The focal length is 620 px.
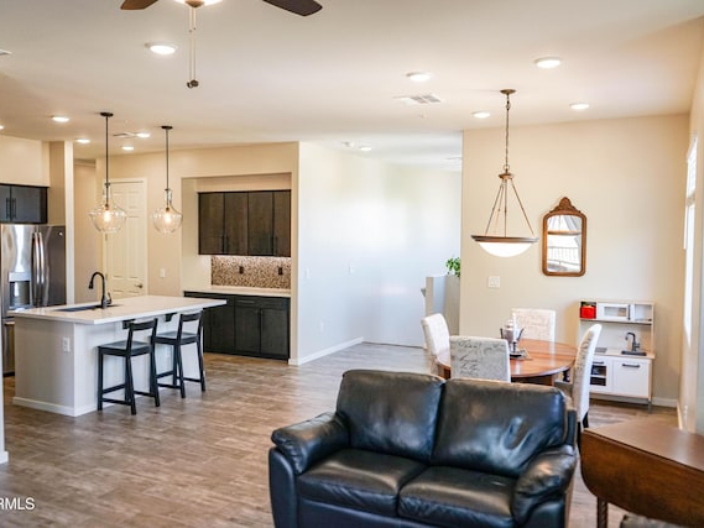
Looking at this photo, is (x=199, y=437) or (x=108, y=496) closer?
(x=108, y=496)

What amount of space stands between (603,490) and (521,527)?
525 mm

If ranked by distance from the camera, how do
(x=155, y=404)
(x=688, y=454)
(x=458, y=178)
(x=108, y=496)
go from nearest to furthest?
(x=688, y=454) < (x=108, y=496) < (x=155, y=404) < (x=458, y=178)

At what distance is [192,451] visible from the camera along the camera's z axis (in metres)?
4.65

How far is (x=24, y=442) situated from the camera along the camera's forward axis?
4797mm

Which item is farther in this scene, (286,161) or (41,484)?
(286,161)

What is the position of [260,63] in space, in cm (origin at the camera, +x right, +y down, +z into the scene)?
(-62, -136, 420)

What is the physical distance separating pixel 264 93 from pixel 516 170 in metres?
2.87

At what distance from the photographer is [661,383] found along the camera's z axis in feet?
20.0

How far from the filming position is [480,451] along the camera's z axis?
10.5 ft

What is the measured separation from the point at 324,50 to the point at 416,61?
0.64m

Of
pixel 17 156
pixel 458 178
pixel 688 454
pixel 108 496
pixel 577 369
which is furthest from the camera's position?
pixel 458 178

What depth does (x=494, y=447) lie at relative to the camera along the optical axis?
3.17m

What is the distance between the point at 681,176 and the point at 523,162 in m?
1.46

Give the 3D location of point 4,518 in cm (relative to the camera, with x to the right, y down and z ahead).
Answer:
(-198, 145, 351)

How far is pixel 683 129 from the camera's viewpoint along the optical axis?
19.4 ft

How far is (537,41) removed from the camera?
3697 mm

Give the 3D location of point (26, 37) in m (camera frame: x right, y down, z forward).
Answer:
(-1.93, -1.34, 3.65)

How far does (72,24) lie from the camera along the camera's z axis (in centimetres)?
340

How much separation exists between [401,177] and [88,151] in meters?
4.82

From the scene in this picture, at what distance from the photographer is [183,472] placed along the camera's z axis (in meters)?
4.24

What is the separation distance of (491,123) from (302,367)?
3.65 meters

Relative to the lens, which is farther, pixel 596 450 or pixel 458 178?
pixel 458 178
